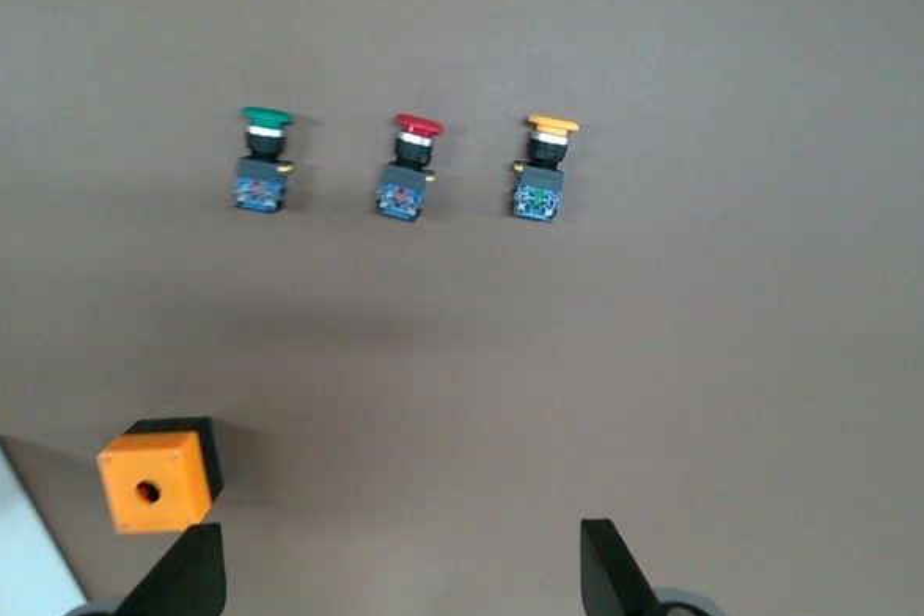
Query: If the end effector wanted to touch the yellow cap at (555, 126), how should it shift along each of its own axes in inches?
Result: 3.9 in right, 6.5 in up and 12.5 in forward
